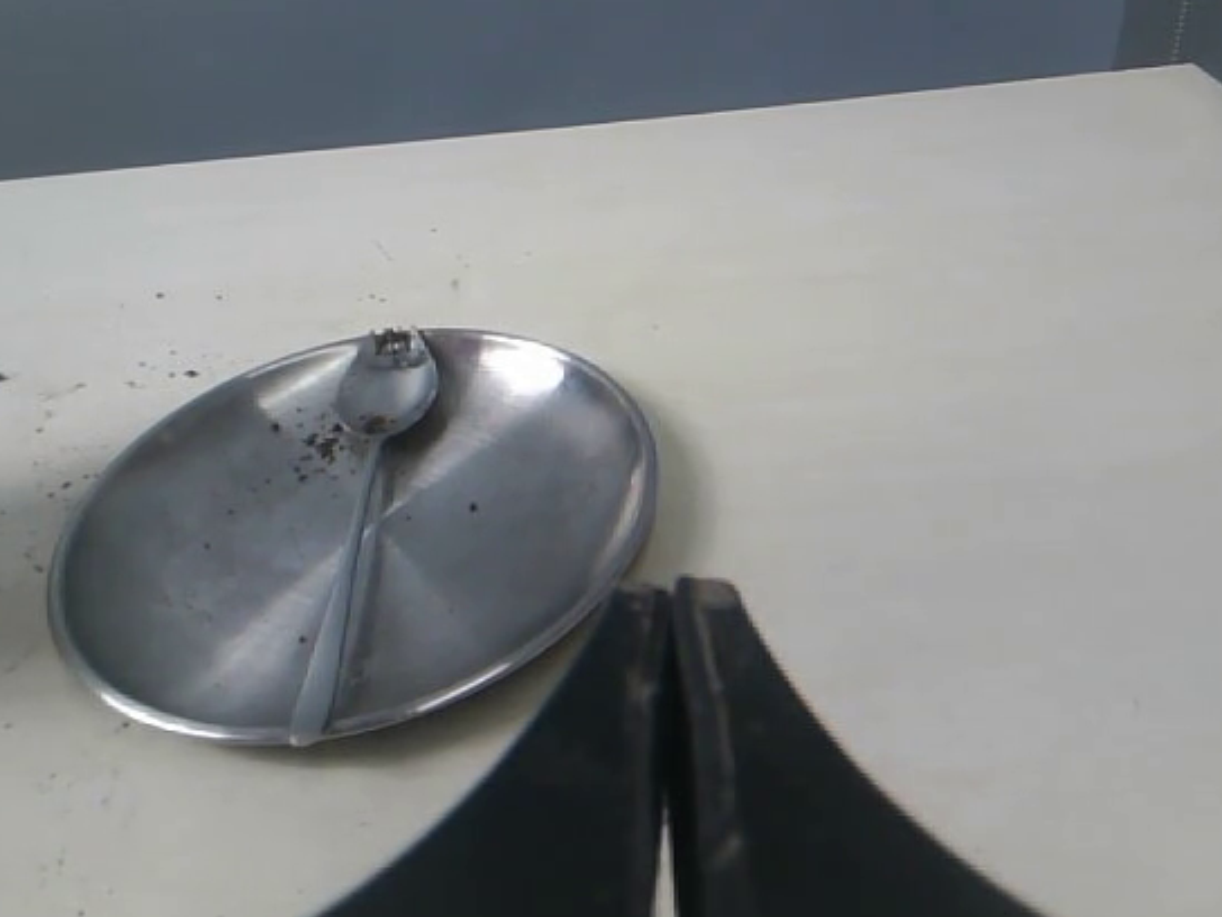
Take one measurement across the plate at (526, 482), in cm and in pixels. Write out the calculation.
Physical span ≈ 20.3 cm
Edges: (54, 636), (652, 437)
Span in the image = √((652 − 54)² + (636 − 437)²) = 630 px
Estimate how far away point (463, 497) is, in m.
0.407
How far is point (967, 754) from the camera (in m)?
0.310
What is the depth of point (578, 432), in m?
0.423
